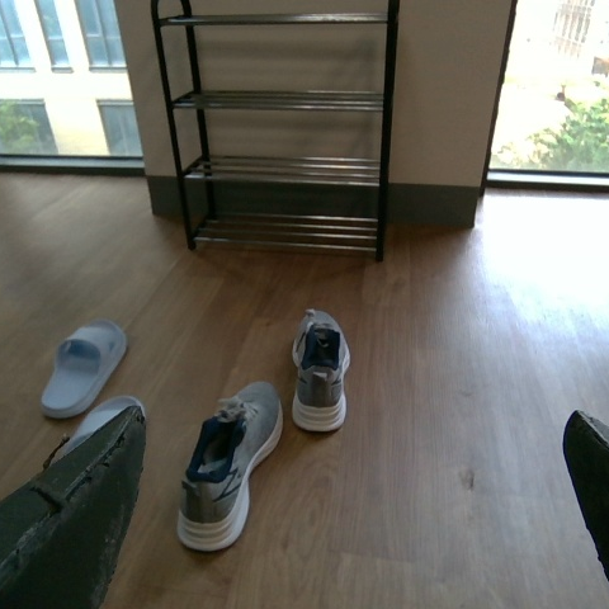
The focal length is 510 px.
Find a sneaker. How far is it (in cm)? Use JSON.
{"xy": [241, 434], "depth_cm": 66.3}
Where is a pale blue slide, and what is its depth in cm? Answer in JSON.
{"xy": [86, 360], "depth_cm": 91.5}
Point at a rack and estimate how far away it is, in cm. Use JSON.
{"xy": [348, 234], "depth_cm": 143.9}
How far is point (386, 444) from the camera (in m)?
0.78
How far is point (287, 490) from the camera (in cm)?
71.0
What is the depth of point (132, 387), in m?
0.89
